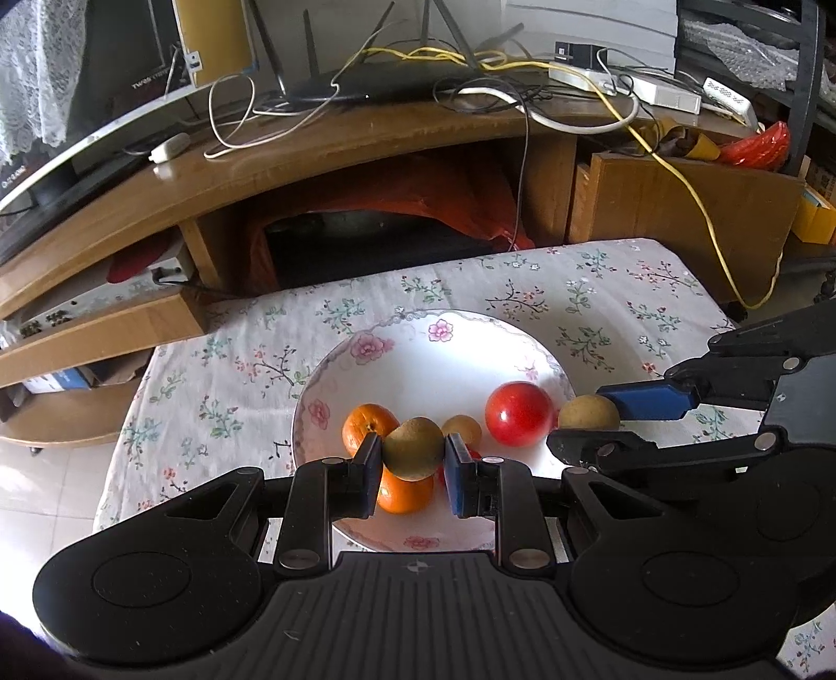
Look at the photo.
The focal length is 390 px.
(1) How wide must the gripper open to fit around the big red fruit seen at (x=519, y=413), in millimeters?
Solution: 41 mm
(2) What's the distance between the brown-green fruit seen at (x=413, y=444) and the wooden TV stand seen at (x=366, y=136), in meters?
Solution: 0.27 m
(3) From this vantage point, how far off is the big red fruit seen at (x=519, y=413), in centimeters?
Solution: 21 cm
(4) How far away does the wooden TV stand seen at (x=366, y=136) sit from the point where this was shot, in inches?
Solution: 12 in
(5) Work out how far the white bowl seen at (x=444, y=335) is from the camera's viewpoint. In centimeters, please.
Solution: 29 cm
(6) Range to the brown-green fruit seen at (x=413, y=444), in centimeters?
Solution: 14 cm
